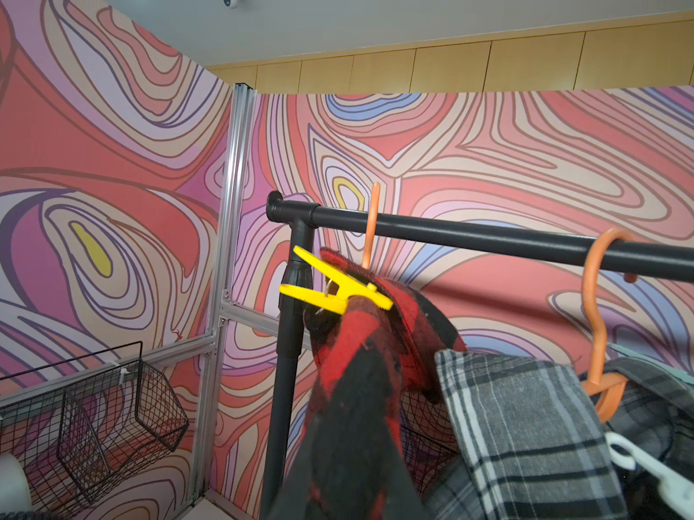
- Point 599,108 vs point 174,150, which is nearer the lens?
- point 599,108
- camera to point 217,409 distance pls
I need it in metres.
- 0.770 m
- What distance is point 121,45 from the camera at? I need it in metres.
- 0.478 m
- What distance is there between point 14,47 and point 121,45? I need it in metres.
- 0.139 m
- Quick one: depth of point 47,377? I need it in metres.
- 0.461 m
